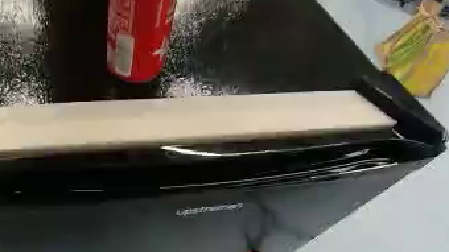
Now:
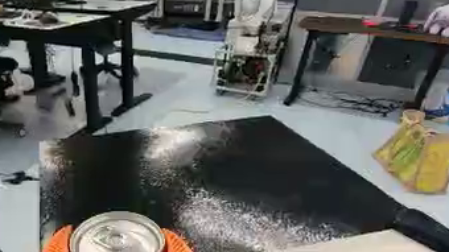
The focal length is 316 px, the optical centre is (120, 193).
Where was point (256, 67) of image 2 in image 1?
out of view
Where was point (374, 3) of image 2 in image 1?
out of view
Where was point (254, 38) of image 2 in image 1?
out of view
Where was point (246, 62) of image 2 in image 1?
out of view
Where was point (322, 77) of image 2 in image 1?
out of view
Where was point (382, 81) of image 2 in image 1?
out of view
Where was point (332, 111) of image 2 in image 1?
out of view
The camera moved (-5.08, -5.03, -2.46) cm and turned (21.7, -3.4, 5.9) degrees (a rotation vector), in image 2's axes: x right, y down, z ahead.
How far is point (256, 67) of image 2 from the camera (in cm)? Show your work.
Match in image 1: out of view, so can't triangulate
Depth ≈ 281.2 cm
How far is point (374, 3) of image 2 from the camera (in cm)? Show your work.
Match in image 1: out of view, so can't triangulate
Depth ≈ 261.9 cm
